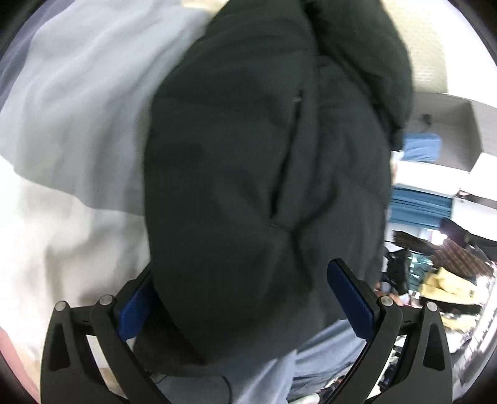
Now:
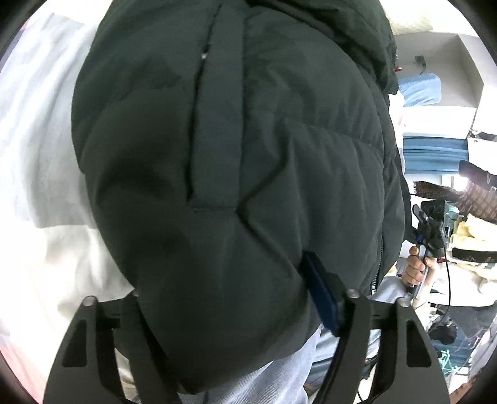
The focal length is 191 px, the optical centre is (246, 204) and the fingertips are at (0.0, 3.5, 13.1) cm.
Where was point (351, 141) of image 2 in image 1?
[370, 196]
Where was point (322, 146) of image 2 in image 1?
[353, 197]
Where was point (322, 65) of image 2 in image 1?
[363, 130]
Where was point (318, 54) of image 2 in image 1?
[362, 119]
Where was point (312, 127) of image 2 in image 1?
[351, 180]
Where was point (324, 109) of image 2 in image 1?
[360, 168]
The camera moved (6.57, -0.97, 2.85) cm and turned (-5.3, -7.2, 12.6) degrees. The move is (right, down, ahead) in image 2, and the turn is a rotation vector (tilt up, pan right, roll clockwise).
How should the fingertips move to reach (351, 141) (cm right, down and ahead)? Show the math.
In image 1: (370, 196)
Lens distortion: too large to triangulate
Depth ≈ 13.0 cm
Right of the camera ≈ 8.4 cm
Down from the camera ≈ -5.0 cm
Offset = (right, down, depth) − fingertips = (8.4, -5.0, 13.0) − (0.0, 3.5, 13.1) = (8.4, -8.5, -0.1) cm
Between the fingers? no
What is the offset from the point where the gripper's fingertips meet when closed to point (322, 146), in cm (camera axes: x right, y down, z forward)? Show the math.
In image 1: (353, 197)
Lens distortion: too large to triangulate
Depth ≈ 11.3 cm
Right of the camera ≈ 4.9 cm
Down from the camera ≈ -3.7 cm
Offset = (right, down, depth) − fingertips = (4.9, -3.7, 11.3) − (0.0, 3.5, 13.1) = (4.9, -7.2, -1.8) cm
Between the fingers? no
